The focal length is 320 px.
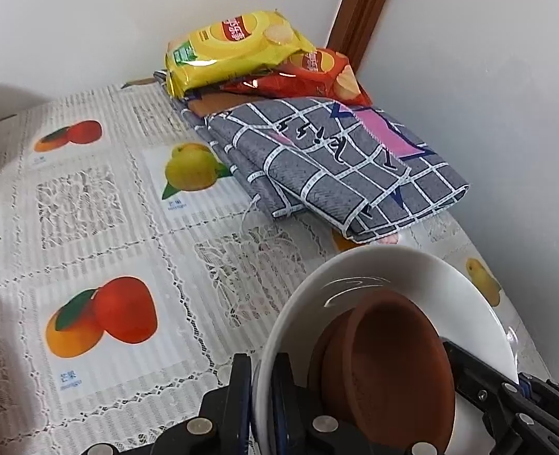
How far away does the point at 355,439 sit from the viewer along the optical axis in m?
0.065

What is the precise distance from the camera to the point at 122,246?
23.2cm

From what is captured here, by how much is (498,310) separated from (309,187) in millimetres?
254

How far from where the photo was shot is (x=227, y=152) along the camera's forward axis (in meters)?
0.299

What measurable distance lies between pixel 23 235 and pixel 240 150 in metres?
0.208

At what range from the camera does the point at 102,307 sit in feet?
0.641

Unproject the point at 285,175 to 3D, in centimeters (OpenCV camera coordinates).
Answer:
(0.5, -4.2, 25.8)

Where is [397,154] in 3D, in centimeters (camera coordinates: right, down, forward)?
(14.3, -9.2, 36.7)

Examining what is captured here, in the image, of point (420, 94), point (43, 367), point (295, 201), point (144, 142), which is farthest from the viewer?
point (420, 94)

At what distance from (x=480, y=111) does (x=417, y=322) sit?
44.3 cm

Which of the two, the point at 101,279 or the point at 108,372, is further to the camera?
the point at 101,279

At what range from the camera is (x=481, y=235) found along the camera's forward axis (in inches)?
18.02

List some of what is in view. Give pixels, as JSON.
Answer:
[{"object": "white bowl", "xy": [373, 284]}, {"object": "wall", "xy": [83, 7]}]

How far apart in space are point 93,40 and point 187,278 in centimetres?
37.4

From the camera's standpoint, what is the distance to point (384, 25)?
1.628 feet

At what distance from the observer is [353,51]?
559 mm

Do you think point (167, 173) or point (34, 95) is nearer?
point (167, 173)

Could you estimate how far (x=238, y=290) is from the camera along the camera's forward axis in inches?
9.23
